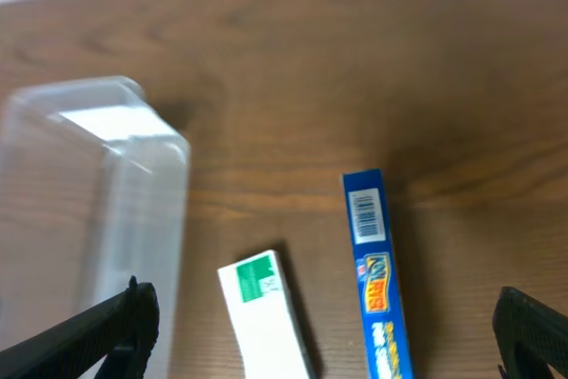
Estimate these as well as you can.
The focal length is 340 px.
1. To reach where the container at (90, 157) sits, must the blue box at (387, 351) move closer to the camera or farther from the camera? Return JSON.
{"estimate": "farther"}
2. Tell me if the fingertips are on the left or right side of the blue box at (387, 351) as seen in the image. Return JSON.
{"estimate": "left"}
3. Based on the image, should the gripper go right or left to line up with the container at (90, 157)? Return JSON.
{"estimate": "left"}
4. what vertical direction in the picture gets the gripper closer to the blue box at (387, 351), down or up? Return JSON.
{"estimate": "down"}
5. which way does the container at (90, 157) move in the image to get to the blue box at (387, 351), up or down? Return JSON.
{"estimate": "down"}
